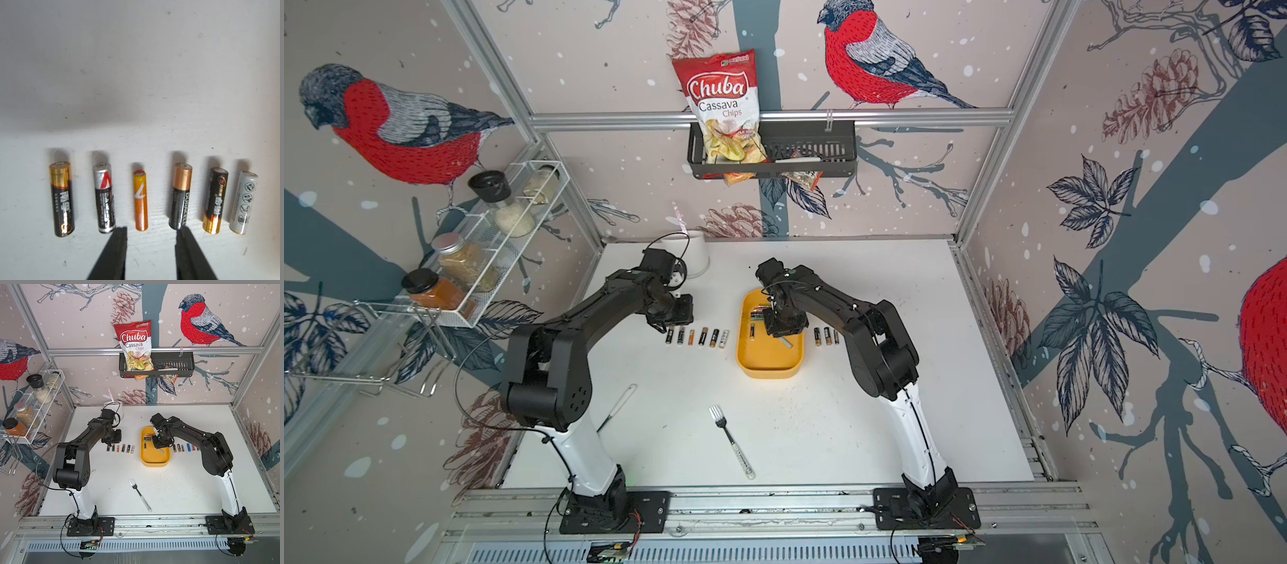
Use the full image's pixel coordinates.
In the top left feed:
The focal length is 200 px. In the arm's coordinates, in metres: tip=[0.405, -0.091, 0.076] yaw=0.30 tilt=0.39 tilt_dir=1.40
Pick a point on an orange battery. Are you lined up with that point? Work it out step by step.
Orange battery: pixel (140, 200)
Spot straight below the gripper: (140, 186)
Offset right in the image ≈ -0.001 m
Offset up in the image ≈ -0.010 m
Image right, in the arm's axes = (cos(yaw), sin(yaw)) = (cos(0.30), sin(0.30)) = (0.955, 0.296)
Image up, in the arm's axes = (-sin(yaw), cos(yaw)) = (-0.296, 0.955)
Move = offset right × image right + offset up × image up = -0.001 × (0.955, 0.296) + (-0.010) × (-0.296, 0.955) = (0.002, -0.010) m
New position = tip + move = (0.405, -0.091) + (0.002, -0.010) = (0.407, -0.101) m
Length of the move = √(0.002² + (-0.010)²) = 0.010 m
Lined up (within 0.02 m)? 0.010 < 0.02, so yes
